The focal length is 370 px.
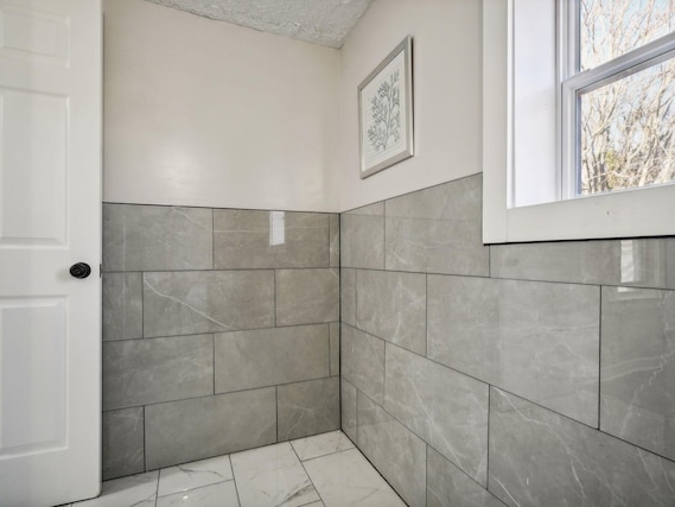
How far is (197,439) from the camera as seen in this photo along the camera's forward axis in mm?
1943

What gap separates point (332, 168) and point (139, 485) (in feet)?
6.31

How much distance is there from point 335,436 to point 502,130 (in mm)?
1893

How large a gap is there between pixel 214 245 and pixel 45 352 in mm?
836

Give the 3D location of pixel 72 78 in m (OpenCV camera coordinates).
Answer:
(-1.14, -0.76, 1.62)

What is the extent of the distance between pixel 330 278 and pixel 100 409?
128 centimetres

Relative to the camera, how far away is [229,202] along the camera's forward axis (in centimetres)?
201

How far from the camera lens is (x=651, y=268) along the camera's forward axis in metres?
0.74

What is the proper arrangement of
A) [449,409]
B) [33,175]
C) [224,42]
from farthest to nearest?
[224,42] > [33,175] > [449,409]

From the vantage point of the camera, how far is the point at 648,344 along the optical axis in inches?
29.6

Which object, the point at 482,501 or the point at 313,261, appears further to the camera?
the point at 313,261

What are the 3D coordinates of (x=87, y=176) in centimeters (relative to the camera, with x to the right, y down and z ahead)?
(-110, -34, 164)

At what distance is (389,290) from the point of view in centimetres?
171

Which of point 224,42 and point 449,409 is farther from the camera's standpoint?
point 224,42

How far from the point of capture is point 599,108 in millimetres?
989

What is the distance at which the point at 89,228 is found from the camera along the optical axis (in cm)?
164

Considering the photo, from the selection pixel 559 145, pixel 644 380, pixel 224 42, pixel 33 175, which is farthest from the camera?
pixel 224 42

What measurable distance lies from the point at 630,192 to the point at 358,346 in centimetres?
149

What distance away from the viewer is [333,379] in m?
2.24

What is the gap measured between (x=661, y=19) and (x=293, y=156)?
5.47 feet

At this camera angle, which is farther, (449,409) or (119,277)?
(119,277)

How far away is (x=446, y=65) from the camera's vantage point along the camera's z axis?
4.38 feet

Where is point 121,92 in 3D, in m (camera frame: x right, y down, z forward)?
(-1.06, -0.80, 1.83)
